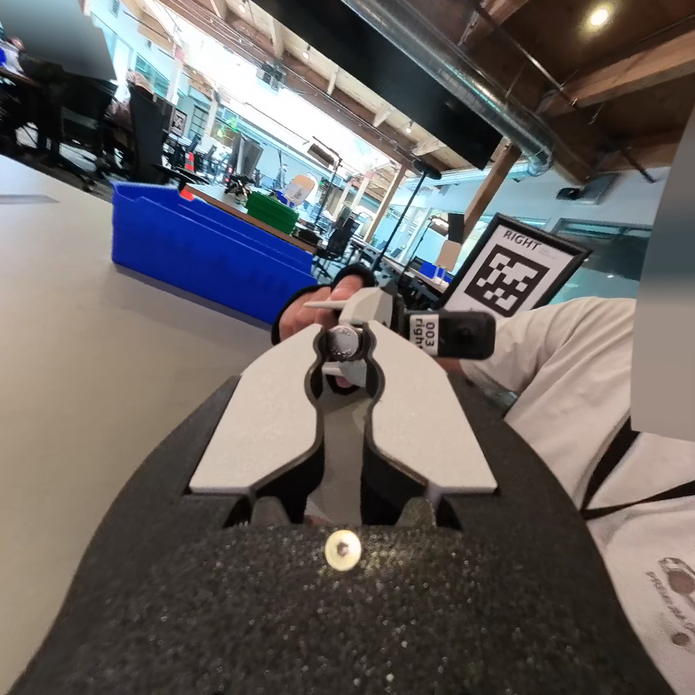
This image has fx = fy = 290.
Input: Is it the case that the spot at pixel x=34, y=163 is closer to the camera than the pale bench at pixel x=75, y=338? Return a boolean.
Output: false
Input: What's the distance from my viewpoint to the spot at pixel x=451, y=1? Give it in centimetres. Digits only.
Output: 282.5
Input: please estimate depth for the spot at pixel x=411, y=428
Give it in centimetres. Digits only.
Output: 7.6
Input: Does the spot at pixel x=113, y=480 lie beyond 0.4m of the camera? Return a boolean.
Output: false
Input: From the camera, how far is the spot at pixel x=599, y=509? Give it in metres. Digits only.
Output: 0.325
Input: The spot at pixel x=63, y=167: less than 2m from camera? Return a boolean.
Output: false
